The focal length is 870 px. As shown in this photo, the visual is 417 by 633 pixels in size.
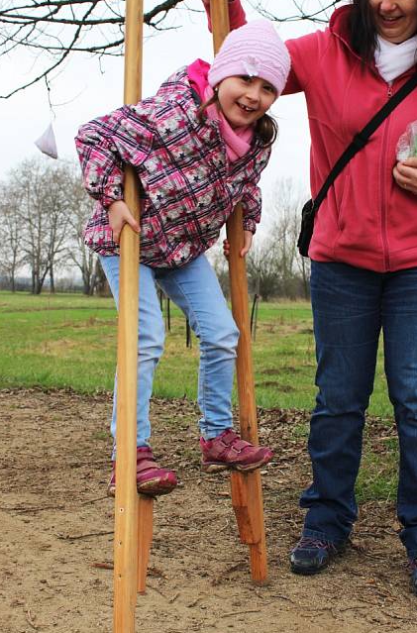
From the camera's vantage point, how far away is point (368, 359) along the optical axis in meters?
3.70

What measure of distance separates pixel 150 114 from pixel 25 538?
6.94 ft

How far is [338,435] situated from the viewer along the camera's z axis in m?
3.73

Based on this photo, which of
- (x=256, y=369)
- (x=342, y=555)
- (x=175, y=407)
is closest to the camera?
(x=342, y=555)

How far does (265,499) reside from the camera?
16.0 feet

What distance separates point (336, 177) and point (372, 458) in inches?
108

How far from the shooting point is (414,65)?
339 centimetres

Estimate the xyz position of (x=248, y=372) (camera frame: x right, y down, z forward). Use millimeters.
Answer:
(164, 233, 3599)

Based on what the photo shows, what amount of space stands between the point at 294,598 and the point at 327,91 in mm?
2013

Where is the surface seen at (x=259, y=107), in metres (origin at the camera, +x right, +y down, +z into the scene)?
(0.19, -0.77, 3.21)

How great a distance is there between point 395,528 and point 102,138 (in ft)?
7.99

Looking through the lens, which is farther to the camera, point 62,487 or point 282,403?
point 282,403

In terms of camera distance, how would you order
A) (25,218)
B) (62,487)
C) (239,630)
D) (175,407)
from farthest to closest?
(25,218), (175,407), (62,487), (239,630)

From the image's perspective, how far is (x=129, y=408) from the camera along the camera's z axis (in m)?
3.01

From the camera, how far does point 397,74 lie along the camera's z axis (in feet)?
11.2

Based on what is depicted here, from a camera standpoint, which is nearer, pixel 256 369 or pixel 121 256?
pixel 121 256

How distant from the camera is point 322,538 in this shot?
12.4 ft

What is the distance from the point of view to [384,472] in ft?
17.4

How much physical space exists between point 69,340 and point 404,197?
17.5 m

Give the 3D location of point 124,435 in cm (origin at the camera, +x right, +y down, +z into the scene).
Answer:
(-29, 41, 299)

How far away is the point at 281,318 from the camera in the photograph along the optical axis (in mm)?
27918

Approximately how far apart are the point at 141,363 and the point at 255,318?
61.5 ft
